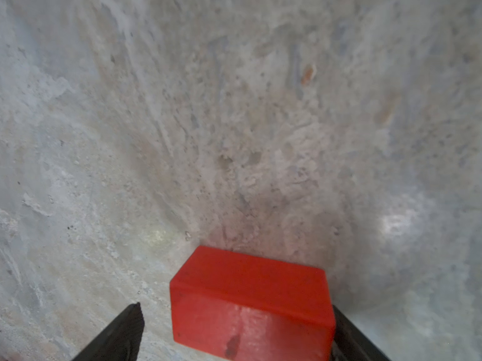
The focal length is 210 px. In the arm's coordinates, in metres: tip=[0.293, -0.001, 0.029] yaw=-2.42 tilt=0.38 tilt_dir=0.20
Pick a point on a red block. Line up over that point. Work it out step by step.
Red block: at (252, 283)
Spot straight below the gripper: (226, 317)
Gap right in the picture ≈ 0.011 m
Gap up in the picture ≈ 0.020 m
Picture right, in the arm's axes = (cos(yaw), sin(yaw)) = (cos(-2.42), sin(-2.42)) = (-0.751, -0.661)
Picture up, in the arm's axes = (-sin(yaw), cos(yaw)) = (0.661, -0.751)
Move = gap right * picture right + gap up * picture up = 0.011 * (-0.751, -0.661) + 0.020 * (0.661, -0.751) = (0.005, -0.022) m
New position = tip + move = (0.293, -0.001) + (0.005, -0.022) = (0.298, -0.023) m
Distance to move = sqrt(0.005^2 + (-0.022)^2) = 0.023 m
Lined up already (within 0.02 m)? 0.023 >= 0.02, so no
